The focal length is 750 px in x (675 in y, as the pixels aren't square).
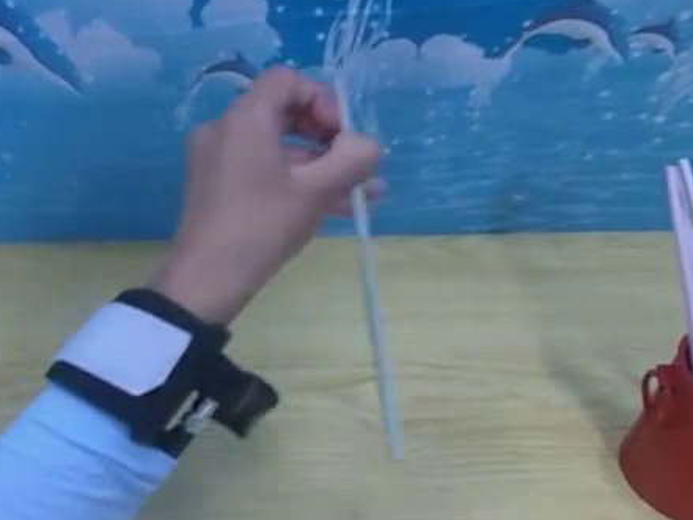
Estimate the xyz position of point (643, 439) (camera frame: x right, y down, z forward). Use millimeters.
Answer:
(174, 122, 506)

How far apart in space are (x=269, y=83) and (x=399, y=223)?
40.1cm

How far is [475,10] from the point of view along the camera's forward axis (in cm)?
53.5

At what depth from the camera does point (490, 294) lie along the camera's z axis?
65.8cm

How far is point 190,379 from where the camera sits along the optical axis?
0.287m

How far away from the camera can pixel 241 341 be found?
1.934 ft

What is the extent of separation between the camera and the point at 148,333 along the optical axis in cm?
27.1

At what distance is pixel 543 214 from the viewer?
2.322 ft

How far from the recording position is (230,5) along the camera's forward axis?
1.653 ft

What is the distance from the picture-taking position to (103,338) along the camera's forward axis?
10.72 inches

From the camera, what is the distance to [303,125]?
0.349 meters

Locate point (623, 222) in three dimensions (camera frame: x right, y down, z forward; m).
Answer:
(0.228, -0.033, 0.721)

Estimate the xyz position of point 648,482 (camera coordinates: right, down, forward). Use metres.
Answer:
(0.181, 0.154, 0.516)
